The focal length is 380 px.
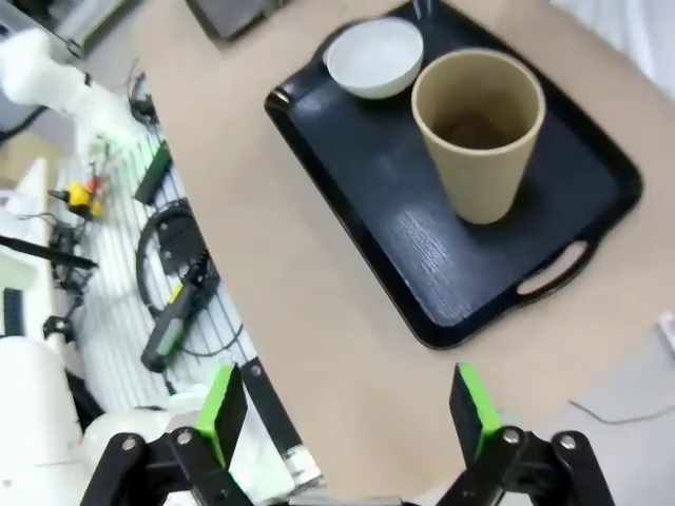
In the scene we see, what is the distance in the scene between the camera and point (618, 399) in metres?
0.305

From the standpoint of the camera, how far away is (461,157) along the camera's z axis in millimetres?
221

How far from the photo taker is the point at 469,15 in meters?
0.430

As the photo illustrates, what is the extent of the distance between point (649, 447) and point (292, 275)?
17.75 inches

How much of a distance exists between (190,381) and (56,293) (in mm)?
508

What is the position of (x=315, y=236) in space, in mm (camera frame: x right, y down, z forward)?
(-30, -28, 424)

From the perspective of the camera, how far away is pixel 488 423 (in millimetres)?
95

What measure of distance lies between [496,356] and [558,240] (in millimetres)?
128

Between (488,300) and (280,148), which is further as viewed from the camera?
(280,148)

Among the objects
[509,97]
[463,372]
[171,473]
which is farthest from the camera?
[509,97]

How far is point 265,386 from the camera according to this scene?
0.543 m

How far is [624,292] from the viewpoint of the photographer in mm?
300

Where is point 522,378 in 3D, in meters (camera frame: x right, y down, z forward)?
(0.167, 0.109, 0.317)

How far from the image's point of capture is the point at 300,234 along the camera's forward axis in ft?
1.416

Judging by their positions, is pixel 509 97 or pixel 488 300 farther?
pixel 488 300

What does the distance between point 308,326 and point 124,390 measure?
510 millimetres

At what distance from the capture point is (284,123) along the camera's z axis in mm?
456

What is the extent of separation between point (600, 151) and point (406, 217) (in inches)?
8.89

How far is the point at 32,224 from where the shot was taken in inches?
33.02

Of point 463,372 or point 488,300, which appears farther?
point 488,300

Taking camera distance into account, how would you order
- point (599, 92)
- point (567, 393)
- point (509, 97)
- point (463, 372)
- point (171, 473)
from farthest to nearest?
point (599, 92)
point (567, 393)
point (509, 97)
point (463, 372)
point (171, 473)

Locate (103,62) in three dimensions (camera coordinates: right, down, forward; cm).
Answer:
(-206.5, -172.5, 253.2)

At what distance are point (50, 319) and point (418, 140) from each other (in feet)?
2.827
